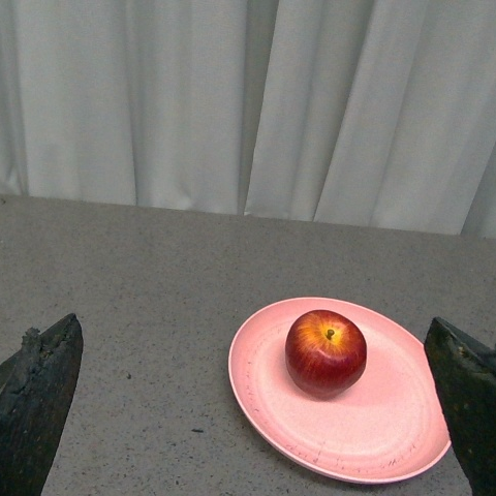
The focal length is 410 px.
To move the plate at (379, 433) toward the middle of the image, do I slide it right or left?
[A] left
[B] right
[A] left
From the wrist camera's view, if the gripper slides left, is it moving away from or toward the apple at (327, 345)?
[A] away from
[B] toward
[A] away from
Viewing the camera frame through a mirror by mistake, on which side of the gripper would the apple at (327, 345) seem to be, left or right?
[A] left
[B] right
[A] left
